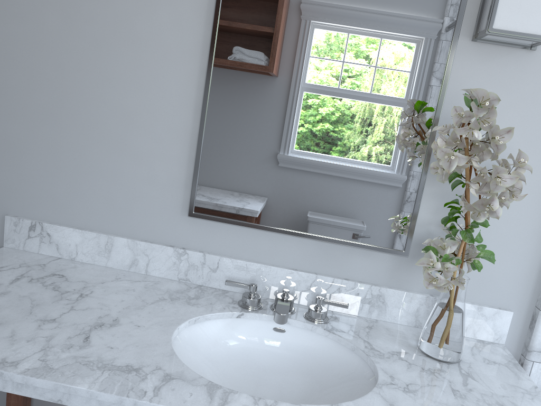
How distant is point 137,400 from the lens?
36.2 inches

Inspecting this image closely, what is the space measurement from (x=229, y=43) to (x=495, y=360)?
119 centimetres

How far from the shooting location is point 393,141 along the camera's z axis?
137 cm

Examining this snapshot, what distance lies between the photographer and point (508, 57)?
132cm

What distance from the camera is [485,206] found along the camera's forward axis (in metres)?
1.16

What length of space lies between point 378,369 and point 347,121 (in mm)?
688

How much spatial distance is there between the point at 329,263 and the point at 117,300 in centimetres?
65

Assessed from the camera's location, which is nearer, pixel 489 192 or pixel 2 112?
pixel 489 192

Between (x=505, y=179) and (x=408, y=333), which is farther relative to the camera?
(x=408, y=333)

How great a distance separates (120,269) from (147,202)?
0.80 feet

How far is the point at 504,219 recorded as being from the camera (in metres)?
1.40

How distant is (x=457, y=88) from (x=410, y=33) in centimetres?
21

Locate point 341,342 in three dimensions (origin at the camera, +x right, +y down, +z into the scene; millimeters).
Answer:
(201, 394, 1325)

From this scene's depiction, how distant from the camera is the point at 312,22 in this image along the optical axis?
134 centimetres

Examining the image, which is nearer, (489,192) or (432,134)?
(489,192)

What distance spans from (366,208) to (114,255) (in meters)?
0.83

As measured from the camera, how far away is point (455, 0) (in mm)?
1286

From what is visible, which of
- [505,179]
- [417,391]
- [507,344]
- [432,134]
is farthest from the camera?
[507,344]

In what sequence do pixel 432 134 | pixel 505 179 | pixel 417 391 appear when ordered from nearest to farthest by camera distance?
1. pixel 505 179
2. pixel 417 391
3. pixel 432 134

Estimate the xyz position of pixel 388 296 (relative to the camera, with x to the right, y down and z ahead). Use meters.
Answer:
(0.37, 0.29, 1.46)

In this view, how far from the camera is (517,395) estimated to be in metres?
1.17

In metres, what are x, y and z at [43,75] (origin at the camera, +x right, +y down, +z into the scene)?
(-0.71, -0.40, 1.47)

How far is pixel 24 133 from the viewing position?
152 cm
